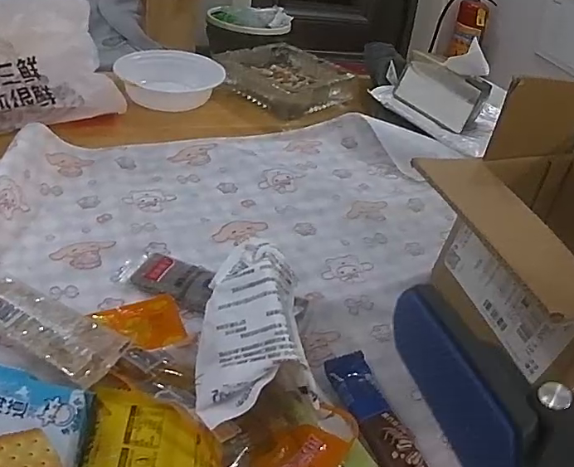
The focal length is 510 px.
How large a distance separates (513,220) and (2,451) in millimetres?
310

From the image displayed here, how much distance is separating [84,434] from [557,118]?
403 millimetres

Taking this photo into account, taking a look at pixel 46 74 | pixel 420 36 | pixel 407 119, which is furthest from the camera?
pixel 420 36

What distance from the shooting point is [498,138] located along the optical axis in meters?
0.354

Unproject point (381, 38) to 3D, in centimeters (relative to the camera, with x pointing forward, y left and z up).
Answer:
(239.9, -50.7, 94.9)

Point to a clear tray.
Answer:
[38,324]

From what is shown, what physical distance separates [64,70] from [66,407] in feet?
1.157

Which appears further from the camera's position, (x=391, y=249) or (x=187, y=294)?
(x=391, y=249)

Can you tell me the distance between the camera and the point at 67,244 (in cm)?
38.0

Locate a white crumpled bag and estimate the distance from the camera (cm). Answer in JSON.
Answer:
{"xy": [250, 324], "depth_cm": 28.0}

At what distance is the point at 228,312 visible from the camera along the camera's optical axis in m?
0.292

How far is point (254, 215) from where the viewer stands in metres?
0.463

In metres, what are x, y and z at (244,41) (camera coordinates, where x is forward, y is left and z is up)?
(1.472, 0.120, 0.582)

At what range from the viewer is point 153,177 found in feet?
1.572

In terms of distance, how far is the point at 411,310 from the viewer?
115 mm

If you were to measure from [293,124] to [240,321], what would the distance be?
389 millimetres

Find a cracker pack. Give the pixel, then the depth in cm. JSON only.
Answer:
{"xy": [13, 449], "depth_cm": 20.4}

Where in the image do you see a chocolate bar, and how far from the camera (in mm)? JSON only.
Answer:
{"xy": [391, 437], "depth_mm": 288}

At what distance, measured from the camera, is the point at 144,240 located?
404 mm

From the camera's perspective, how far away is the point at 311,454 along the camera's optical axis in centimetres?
26.3

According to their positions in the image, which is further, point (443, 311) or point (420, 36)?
point (420, 36)
